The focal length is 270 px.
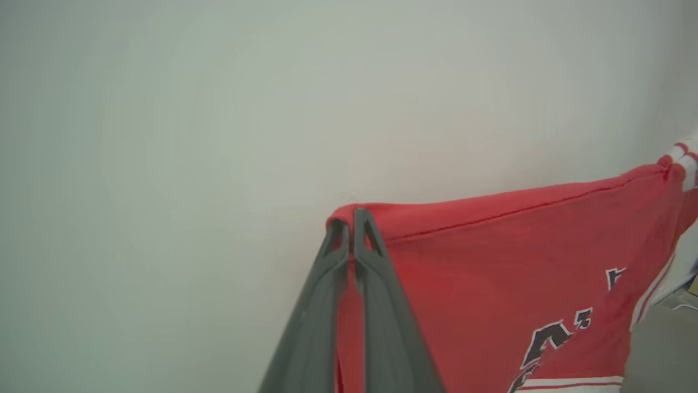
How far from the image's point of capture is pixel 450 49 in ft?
0.71

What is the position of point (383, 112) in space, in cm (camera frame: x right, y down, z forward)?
(2.9, -6.2, 21.6)

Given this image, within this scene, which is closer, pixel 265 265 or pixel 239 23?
pixel 239 23

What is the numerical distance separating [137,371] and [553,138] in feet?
1.54

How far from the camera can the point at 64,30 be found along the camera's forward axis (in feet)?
0.46

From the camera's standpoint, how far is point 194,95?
0.560 ft

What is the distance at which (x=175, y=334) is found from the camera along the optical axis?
220 millimetres

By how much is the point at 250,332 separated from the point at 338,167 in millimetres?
173

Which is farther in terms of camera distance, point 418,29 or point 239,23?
point 418,29

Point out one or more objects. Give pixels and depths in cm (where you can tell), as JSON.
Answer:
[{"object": "red basketball jersey", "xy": [491, 262]}, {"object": "pale wall", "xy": [164, 109], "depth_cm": 16.8}]

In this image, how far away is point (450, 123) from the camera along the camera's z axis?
0.788 feet

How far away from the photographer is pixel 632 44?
1.081 feet

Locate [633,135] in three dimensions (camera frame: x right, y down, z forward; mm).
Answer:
(395, -74, 346)

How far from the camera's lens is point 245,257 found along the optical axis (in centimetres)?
21.8

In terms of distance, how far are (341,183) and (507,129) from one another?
0.18m

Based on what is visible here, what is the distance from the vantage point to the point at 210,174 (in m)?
0.19

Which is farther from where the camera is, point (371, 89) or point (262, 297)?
point (262, 297)

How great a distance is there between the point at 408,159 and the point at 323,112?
8.8 centimetres
